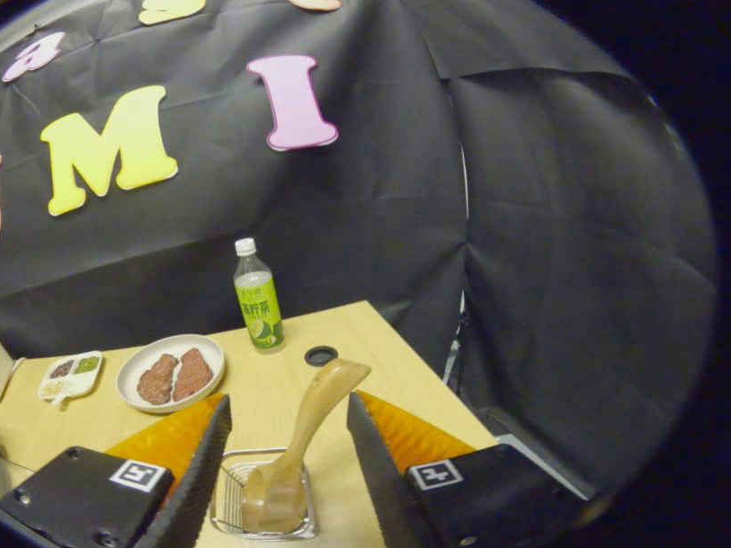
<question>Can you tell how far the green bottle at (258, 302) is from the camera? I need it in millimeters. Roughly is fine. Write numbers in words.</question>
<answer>four hundred eighteen millimetres</answer>
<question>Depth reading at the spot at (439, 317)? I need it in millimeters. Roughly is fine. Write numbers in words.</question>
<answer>nine hundred three millimetres</answer>
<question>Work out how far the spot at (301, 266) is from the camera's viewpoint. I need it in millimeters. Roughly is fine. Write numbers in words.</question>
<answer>six hundred eighty-three millimetres</answer>
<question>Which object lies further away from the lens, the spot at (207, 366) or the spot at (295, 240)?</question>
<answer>the spot at (295, 240)</answer>
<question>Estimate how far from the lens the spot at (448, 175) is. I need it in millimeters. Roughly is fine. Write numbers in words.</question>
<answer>seven hundred fifty-six millimetres</answer>
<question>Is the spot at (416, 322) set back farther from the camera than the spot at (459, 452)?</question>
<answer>yes</answer>
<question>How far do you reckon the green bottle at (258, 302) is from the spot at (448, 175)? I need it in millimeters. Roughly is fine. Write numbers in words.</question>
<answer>six hundred forty millimetres</answer>
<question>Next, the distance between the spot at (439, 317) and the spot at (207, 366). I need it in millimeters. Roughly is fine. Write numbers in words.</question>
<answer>seven hundred seven millimetres</answer>
